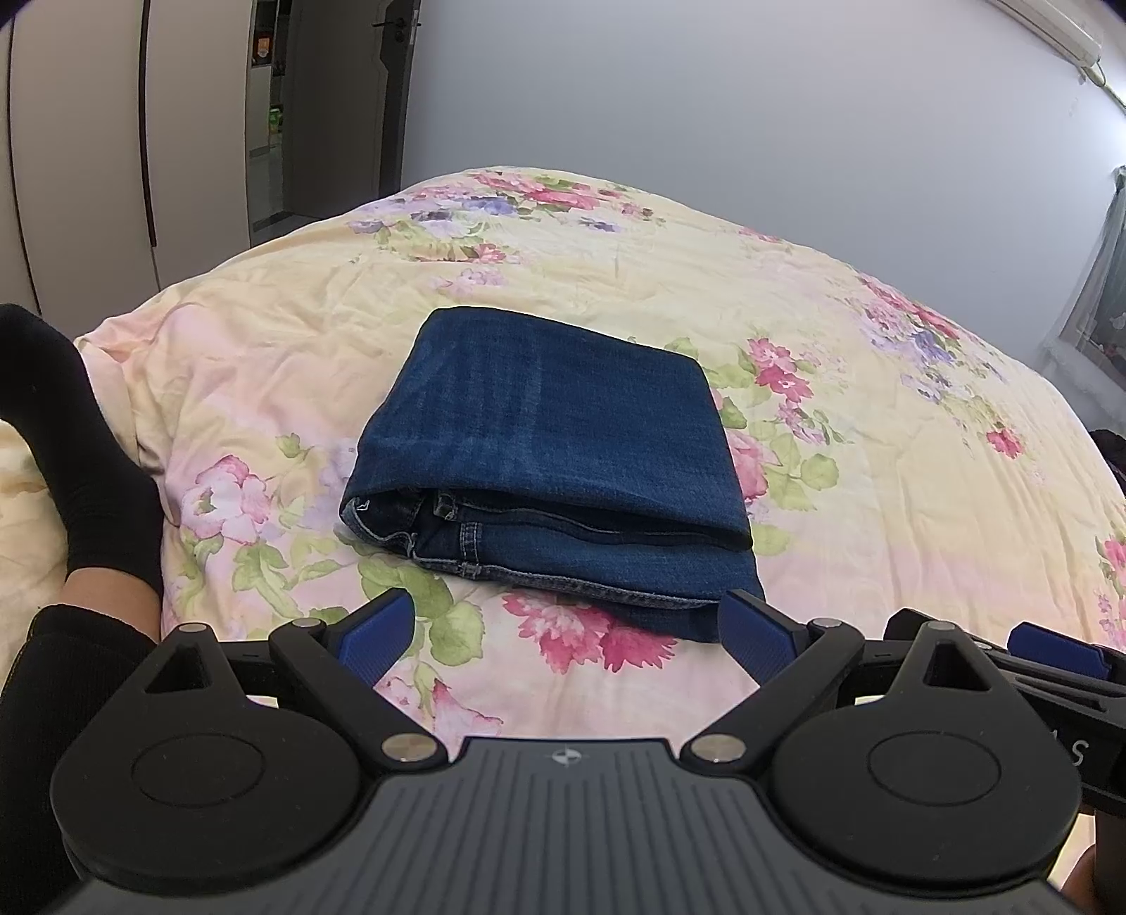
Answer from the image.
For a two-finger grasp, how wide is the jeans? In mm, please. Approx. 246 millimeters
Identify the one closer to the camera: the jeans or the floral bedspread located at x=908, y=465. The jeans
